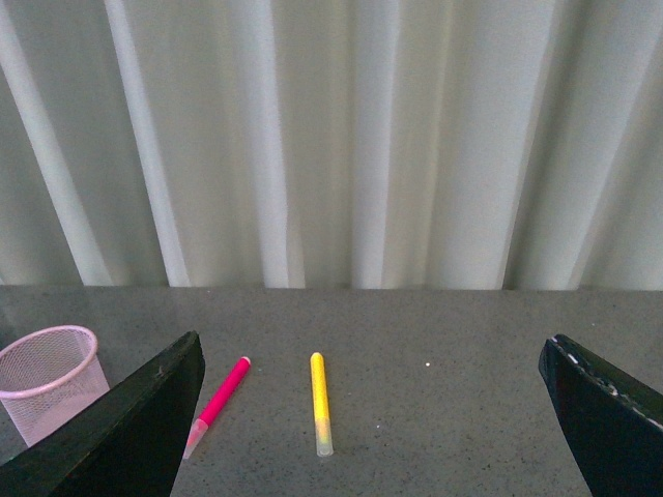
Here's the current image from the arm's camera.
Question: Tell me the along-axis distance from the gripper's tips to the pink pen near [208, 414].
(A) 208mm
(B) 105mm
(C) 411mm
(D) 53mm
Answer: (A)

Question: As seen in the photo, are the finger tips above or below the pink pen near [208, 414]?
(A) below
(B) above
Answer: (B)

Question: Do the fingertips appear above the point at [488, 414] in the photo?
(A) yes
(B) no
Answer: (A)

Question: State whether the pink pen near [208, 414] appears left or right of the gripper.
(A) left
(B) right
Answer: (A)

